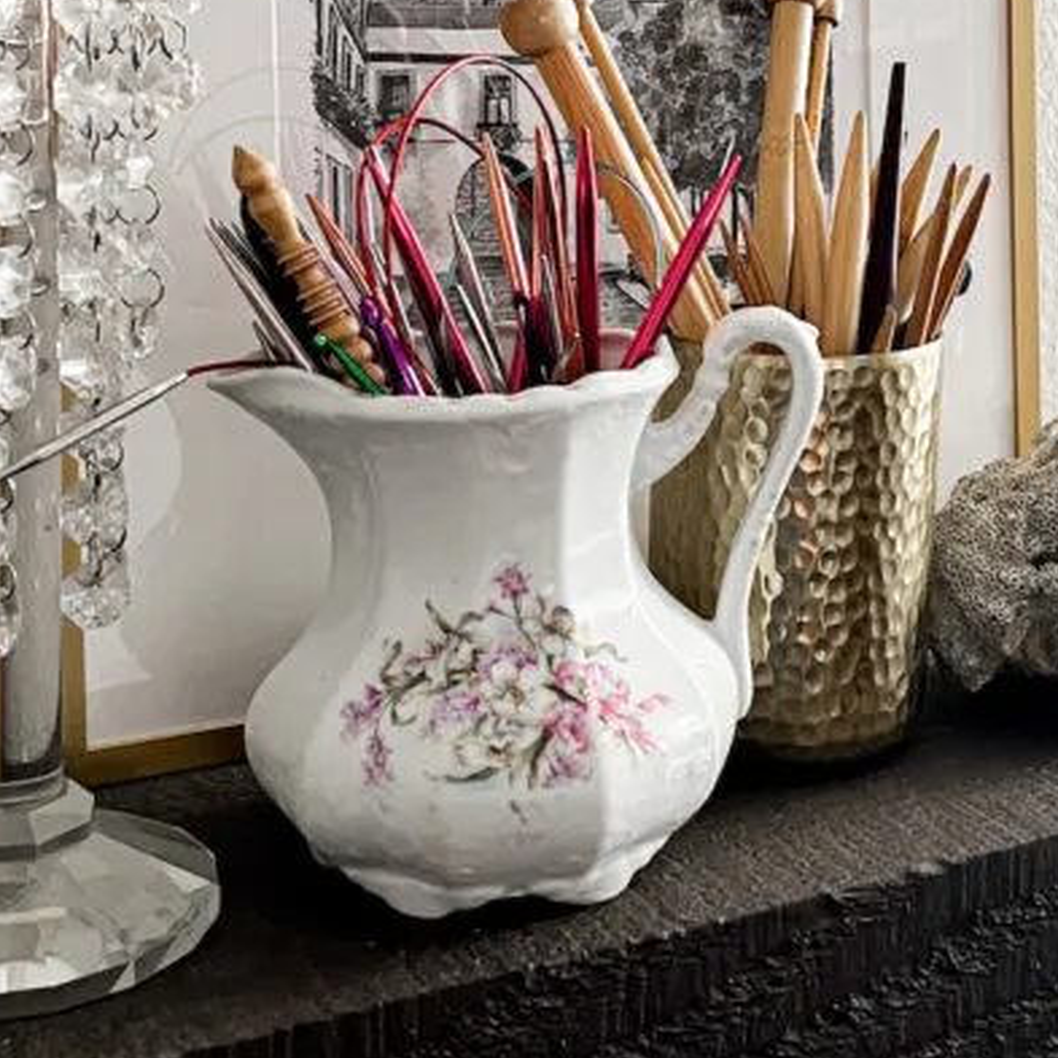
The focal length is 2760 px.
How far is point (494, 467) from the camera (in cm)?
58.5
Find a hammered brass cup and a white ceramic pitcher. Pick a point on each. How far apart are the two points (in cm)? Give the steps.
Hammered brass cup: at (819, 545), depth ~ 66.4 cm
White ceramic pitcher: at (510, 628), depth ~ 58.3 cm
Offset across the image ~ 6.7 cm
Depth offset = 66.4 - 58.3 = 8.1 cm
Total distance = sqrt(offset across the image**2 + depth offset**2) = sqrt(6.7**2 + 8.1**2) = 10.5 cm
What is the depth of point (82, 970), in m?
0.555
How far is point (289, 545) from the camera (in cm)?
68.0
